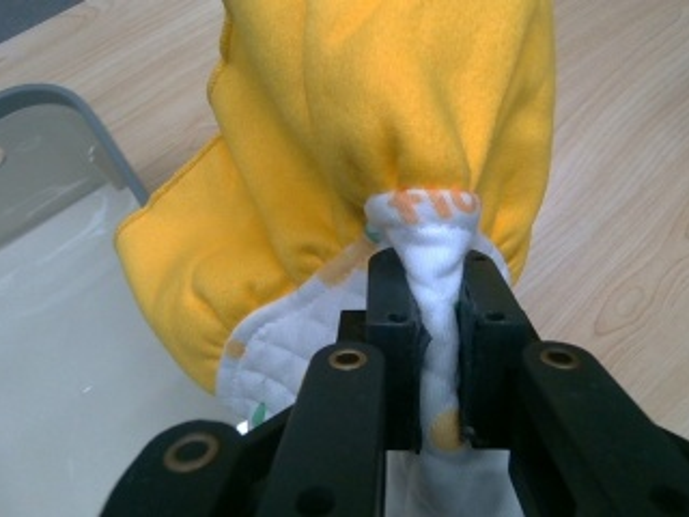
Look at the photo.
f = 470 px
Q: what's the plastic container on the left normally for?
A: Holding or storing items
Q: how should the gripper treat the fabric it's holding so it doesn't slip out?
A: Keep a firm grip, move slowly
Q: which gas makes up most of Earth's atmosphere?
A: Nitrogen
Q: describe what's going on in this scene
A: A black two-jaw gripper is pinching a piece of fabric that is yellow with a white patterned section. A light grey plastic container sits to the left, and the surface below has a light wood grain.
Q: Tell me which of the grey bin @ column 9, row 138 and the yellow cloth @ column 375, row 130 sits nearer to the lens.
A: the yellow cloth
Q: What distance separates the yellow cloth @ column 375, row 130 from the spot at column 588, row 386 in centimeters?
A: approx. 5.3 cm
